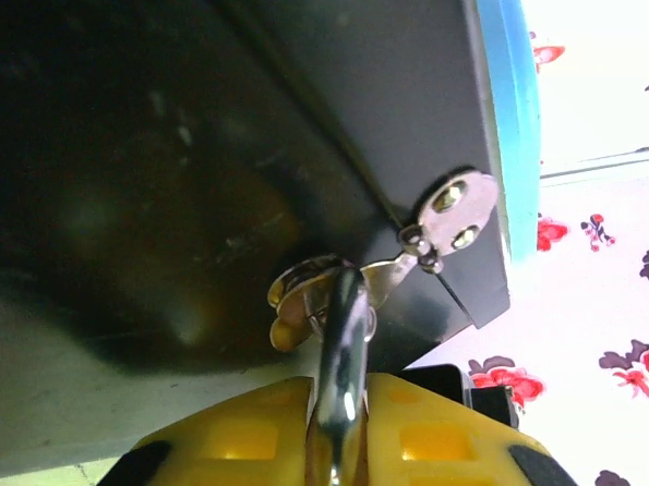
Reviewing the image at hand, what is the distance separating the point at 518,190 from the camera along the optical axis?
0.744 ft

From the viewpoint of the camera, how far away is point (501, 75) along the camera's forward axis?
180 mm

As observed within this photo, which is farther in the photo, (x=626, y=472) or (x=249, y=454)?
(x=626, y=472)

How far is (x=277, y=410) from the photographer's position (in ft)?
0.24

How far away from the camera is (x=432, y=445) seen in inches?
2.71

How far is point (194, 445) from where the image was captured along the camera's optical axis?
0.212 feet

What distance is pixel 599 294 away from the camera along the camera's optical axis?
26.94 inches

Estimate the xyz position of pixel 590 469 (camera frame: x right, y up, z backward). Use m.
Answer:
(0.377, -0.320, -0.597)

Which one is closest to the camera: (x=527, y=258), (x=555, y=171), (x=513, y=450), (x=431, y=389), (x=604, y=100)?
(x=513, y=450)

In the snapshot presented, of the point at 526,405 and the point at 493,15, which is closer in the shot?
the point at 493,15

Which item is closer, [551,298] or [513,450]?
[513,450]

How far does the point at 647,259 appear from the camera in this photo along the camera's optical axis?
677mm

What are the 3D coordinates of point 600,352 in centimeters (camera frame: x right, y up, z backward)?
(42.7, -17.0, -65.1)

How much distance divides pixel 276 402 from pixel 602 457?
713 mm

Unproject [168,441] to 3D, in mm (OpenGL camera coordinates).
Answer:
(-23, -30, -64)

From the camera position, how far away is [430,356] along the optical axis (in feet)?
2.46

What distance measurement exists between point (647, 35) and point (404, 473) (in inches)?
26.95

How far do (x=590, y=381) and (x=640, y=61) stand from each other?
46.3 cm

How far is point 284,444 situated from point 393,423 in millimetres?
18

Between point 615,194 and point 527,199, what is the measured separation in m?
0.64

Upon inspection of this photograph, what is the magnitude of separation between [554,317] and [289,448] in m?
0.75

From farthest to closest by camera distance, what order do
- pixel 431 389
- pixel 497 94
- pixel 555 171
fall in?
pixel 555 171 > pixel 431 389 > pixel 497 94

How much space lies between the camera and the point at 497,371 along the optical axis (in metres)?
0.70
